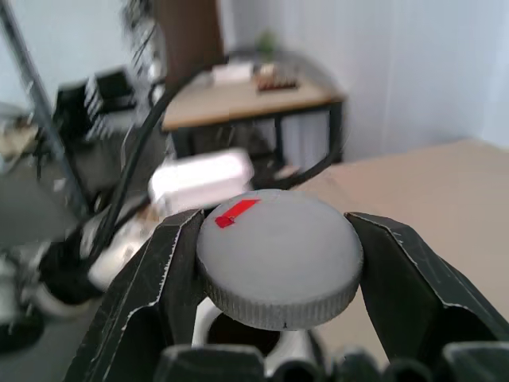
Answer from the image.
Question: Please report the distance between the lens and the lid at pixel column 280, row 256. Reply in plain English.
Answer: The depth of the lid at pixel column 280, row 256 is 8.5 cm.

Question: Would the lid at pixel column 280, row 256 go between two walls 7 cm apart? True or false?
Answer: True.

